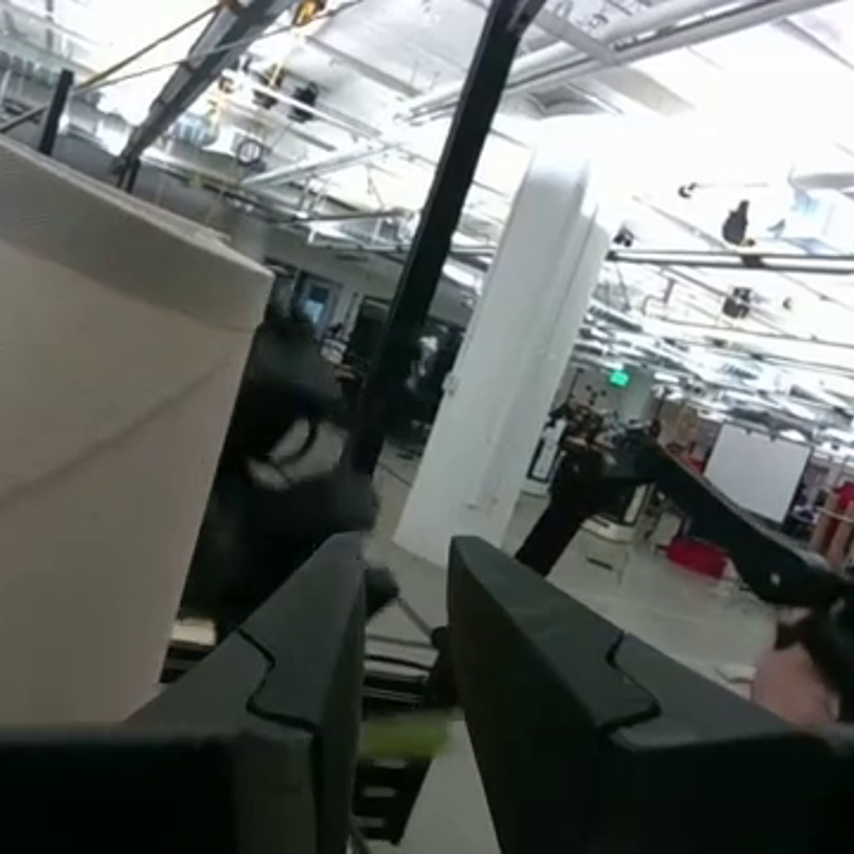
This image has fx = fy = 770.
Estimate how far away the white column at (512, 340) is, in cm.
369.1
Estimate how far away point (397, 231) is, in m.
4.69
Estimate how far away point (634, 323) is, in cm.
470.6
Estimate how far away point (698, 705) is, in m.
0.06
